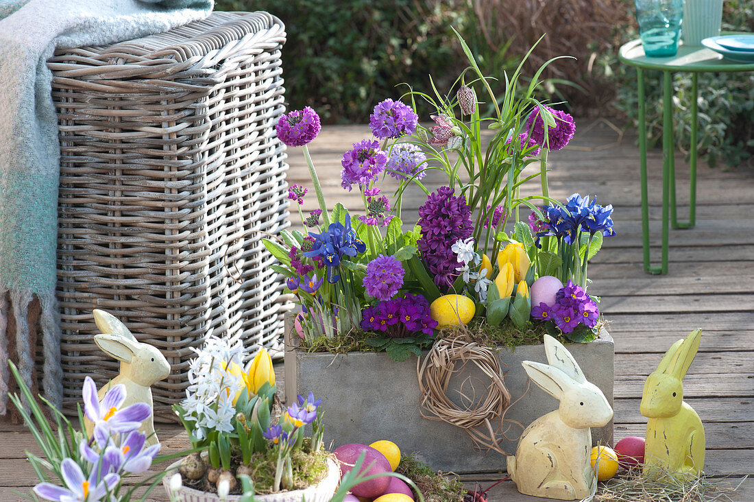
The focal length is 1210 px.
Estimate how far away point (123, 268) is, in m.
1.699
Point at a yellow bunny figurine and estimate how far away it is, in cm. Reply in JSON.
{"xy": [673, 415], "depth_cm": 154.0}
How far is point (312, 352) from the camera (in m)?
1.603
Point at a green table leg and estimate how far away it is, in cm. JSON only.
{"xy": [643, 173], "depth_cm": 230.2}
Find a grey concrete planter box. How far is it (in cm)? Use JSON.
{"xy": [396, 399], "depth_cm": 161.6}
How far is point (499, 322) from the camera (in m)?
1.618
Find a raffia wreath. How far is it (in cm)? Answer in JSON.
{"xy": [454, 413], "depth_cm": 159.1}
